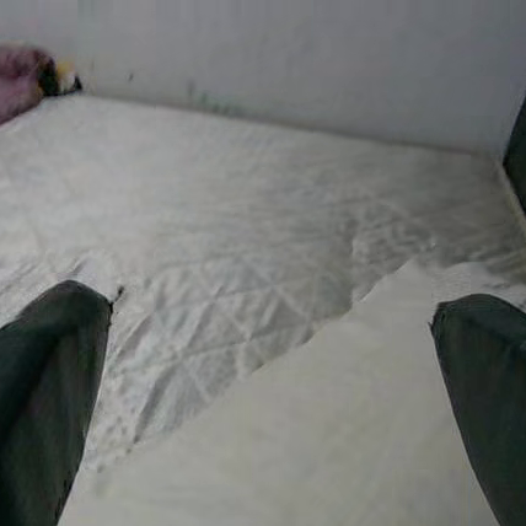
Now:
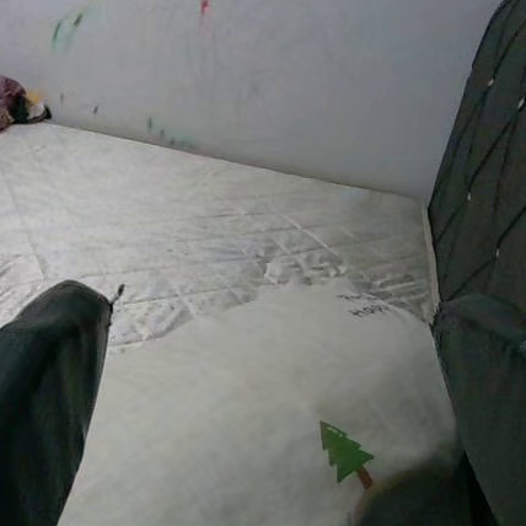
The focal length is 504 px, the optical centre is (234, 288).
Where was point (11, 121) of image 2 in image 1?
[42, 95]
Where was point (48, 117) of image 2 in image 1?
[79, 88]
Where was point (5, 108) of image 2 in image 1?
[35, 82]
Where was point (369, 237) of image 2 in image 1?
[451, 204]
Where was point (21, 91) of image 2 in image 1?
[50, 61]
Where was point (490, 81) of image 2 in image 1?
out of view
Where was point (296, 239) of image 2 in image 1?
[374, 210]
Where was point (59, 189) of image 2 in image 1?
[111, 169]
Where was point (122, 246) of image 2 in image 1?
[194, 230]
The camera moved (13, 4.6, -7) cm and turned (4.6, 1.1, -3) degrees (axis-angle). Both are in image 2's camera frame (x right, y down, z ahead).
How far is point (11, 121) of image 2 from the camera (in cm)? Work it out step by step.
In image 1: (42, 95)
Lens distortion: small
With the camera's turn undone = (42, 95) rotated by (-4.6, -1.1, 3) degrees = (45, 129)
Disparity in x = 45 - 11 = 34 px
Pixels from centre = 45 - 234 = -189 px
Depth = (focal length · move right - pixels from centre · move ahead) / disparity = (504 · 13 - (-189) · (-7)) / 34 = (6552 - 1323) / 34 = 5229 / 34 = 153.8 cm
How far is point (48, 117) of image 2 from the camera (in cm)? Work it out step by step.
In image 1: (79, 88)
Lens distortion: small
With the camera's turn undone = (79, 88) rotated by (-4.6, -1.1, 3) degrees = (82, 125)
Disparity in x = 82 - 48 = 34 px
Pixels from centre = 82 - 234 = -152 px
Depth = (focal length · move right - pixels from centre · move ahead) / disparity = (504 · 13 - (-152) · (-7)) / 34 = (6552 - 1064) / 34 = 5488 / 34 = 161.4 cm
